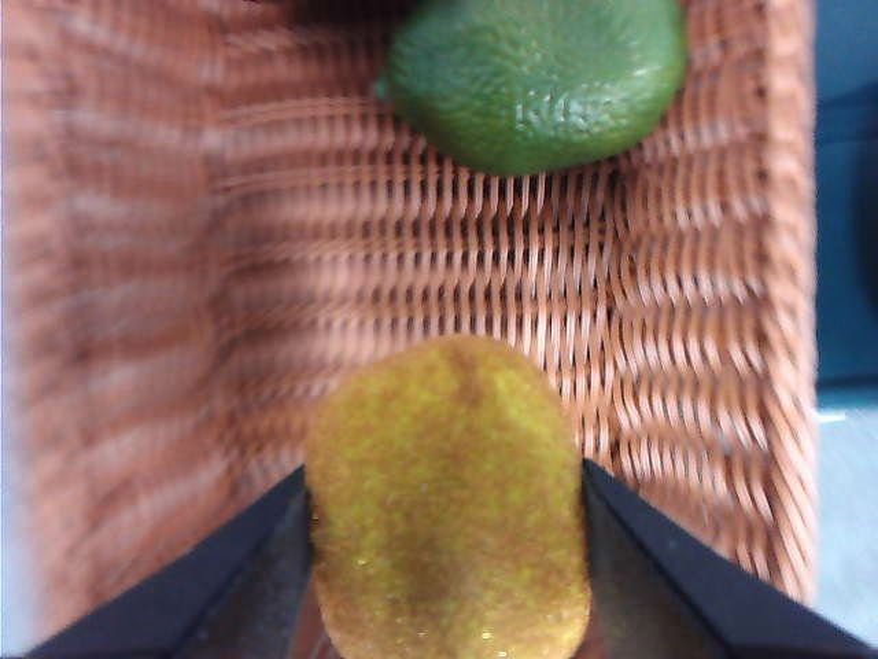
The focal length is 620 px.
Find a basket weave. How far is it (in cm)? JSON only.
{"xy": [165, 275], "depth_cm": 18.2}
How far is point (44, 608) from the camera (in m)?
0.150
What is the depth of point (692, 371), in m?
0.183
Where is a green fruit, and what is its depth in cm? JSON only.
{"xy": [535, 76], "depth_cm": 15.6}
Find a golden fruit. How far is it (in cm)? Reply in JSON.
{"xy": [449, 501], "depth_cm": 11.1}
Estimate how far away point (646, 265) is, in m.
0.196
